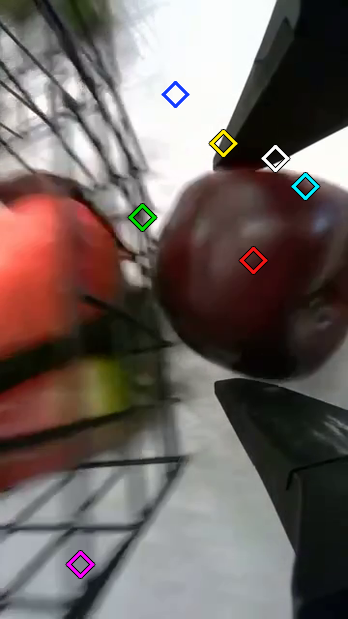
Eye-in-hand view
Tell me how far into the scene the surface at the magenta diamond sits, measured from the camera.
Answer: About 16.0 cm.
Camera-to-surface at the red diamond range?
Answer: About 8.5 cm.
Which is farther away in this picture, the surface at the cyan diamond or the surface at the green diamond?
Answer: The surface at the green diamond.
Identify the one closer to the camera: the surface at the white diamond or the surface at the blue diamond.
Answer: The surface at the white diamond.
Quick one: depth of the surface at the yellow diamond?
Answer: About 9.5 cm.
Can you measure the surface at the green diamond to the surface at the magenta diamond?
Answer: About 18.9 cm.
